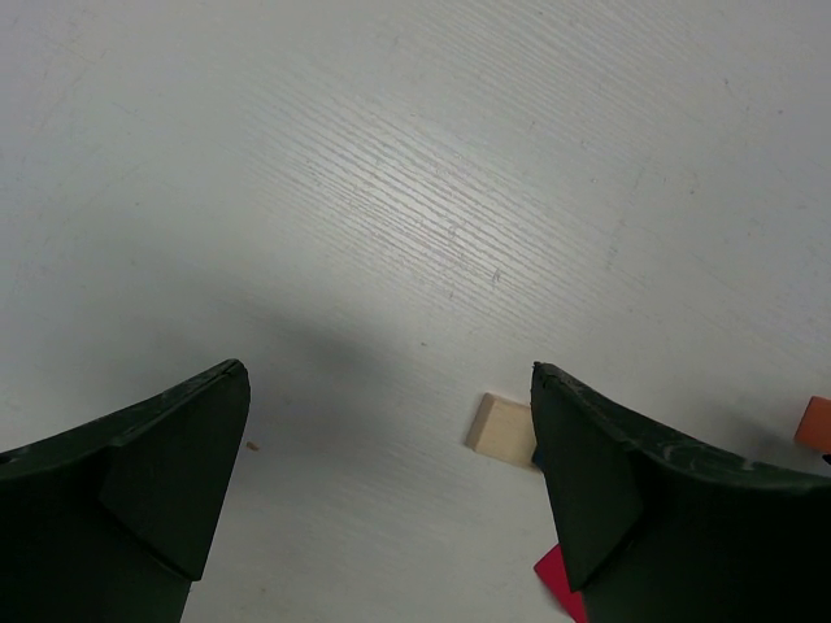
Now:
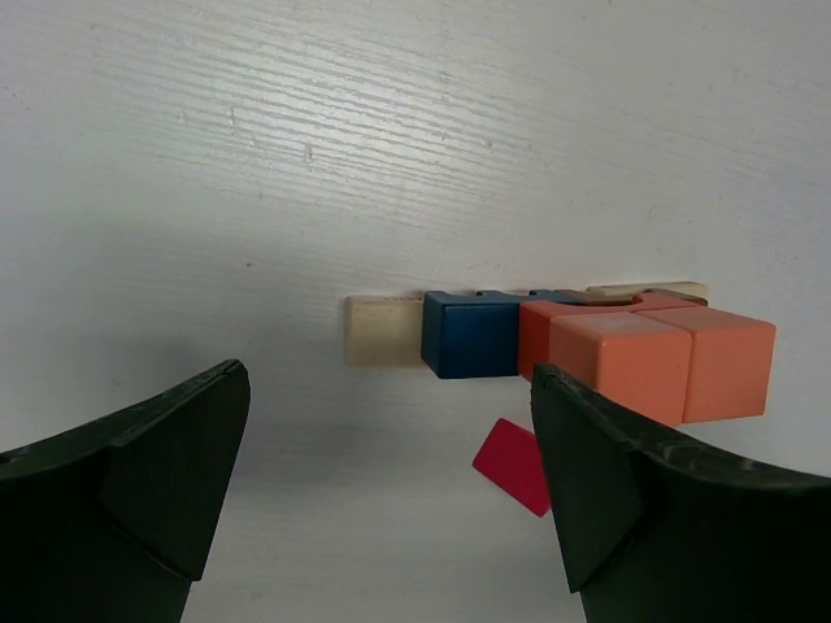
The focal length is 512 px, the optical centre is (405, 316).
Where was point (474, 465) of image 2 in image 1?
[535, 569]
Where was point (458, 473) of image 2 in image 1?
[520, 570]
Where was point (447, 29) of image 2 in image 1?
[625, 219]
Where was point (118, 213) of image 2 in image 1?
[346, 275]
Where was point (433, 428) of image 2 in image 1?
[513, 524]
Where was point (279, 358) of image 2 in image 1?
[417, 424]
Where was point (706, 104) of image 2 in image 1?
[803, 331]
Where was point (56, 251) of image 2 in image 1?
[292, 288]
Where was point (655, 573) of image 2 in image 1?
on the gripper
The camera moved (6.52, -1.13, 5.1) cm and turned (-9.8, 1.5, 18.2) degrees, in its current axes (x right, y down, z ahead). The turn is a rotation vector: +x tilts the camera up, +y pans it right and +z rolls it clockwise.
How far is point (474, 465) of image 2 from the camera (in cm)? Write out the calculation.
Same point in image 1: (535, 569)
Lens distortion: small
Corrected for the turn = (535, 569) rotated by (9.8, -1.5, -18.2) degrees = (568, 421)
Disparity in x = 568 - 474 = 94 px
Pixels from centre = 568 - 405 = 163 px
Depth = (focal length × move right - pixels from centre × move ahead) / disparity = (512 × 6.52 - 163 × 5.1) / 94 = (3338.24 - 831.3) / 94 = 2506.94 / 94 = 26.7 cm
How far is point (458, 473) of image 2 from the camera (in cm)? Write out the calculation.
Same point in image 1: (520, 570)
Lens distortion: small
Corrected for the turn = (520, 570) rotated by (9.8, -1.5, -18.2) degrees = (555, 426)
Disparity in x = 555 - 458 = 97 px
Pixels from centre = 555 - 405 = 150 px
Depth = (focal length × move right - pixels from centre × move ahead) / disparity = (512 × 6.52 - 150 × 5.1) / 97 = (3338.24 - 765) / 97 = 2573.24 / 97 = 26.5 cm
